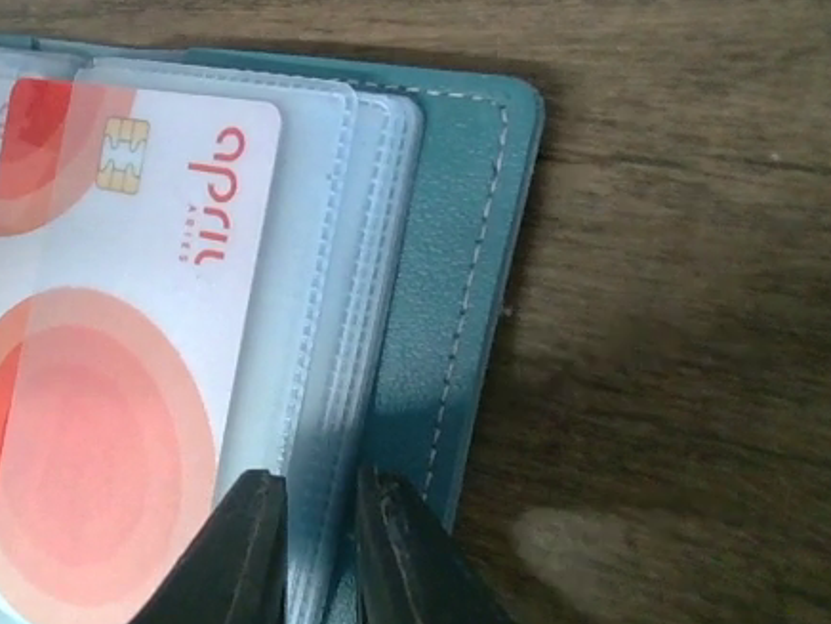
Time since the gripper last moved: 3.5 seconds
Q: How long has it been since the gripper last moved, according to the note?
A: It has been 3.5 seconds since the gripper last moved.
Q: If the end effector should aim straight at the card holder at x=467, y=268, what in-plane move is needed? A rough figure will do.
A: Right by 18 millimetres / up by 30 millimetres.
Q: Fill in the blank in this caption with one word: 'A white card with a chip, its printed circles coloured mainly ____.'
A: Red
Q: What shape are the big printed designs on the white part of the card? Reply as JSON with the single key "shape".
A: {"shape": "circle"}
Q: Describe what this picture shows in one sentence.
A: A teal card holder with clear plastic sleeves, one holding a white and red chip card, lies on a brown wooden surface with dark gripper fingers at the bottom edge.
